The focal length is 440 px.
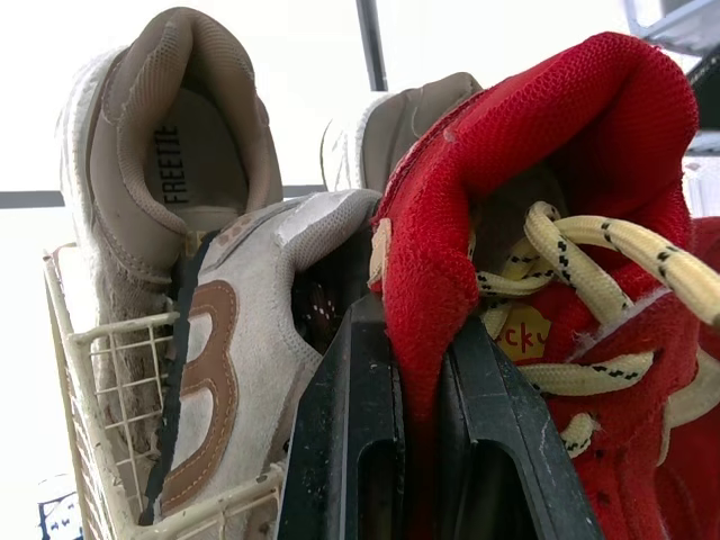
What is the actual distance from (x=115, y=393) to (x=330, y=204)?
0.115m

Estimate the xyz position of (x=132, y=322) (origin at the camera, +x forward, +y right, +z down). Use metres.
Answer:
(0.166, -0.086, 0.021)

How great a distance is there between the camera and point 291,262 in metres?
0.119

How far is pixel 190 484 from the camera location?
0.399 feet

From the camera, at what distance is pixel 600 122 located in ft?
0.253

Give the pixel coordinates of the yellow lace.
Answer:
(592, 230)

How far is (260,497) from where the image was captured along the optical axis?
4.31 inches

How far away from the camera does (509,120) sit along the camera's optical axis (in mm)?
68

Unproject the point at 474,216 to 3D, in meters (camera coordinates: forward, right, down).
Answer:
(0.075, 0.019, -0.009)

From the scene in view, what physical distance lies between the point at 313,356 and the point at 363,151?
0.656ft

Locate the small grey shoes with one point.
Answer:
(224,370)

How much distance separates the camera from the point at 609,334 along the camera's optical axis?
75 millimetres

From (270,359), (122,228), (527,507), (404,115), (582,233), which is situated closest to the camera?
(527,507)

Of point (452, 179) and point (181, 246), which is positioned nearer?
point (452, 179)

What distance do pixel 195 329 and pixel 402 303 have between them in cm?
9.3

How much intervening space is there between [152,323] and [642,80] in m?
0.167

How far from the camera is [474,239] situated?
0.241 ft

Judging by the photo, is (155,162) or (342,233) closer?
(342,233)

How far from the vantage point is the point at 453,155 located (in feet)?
0.232
